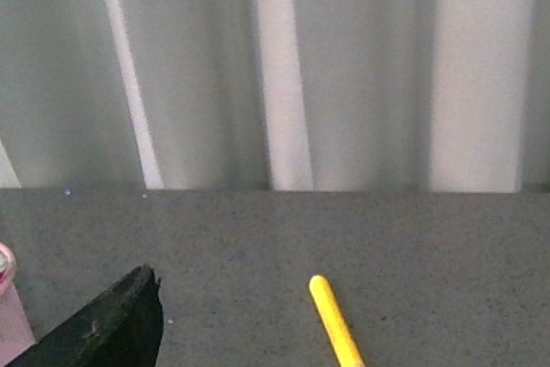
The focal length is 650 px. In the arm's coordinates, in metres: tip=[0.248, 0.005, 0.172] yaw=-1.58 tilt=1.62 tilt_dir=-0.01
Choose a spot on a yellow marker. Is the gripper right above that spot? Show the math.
Yellow marker: at (343, 346)
Where the gripper would land: below the image
Gap right in the image ≈ -0.031 m
Gap up in the image ≈ 0.262 m
Image right, in the arm's axes = (cos(yaw), sin(yaw)) = (cos(-1.58), sin(-1.58)) = (-0.009, -1.000)
Image up, in the arm's axes = (-sin(yaw), cos(yaw)) = (1.000, -0.009)
Move = gap right × image right + gap up × image up = -0.031 × (-0.009, -1.000) + 0.262 × (1.000, -0.009) = (0.262, 0.029) m
Target = tip + move = (0.248, 0.005) + (0.262, 0.029) = (0.510, 0.034) m
Distance to move = √(0.262² + 0.029²) = 0.264 m
Lined up (within 0.02 m)? 0.264 ≥ 0.02, so no
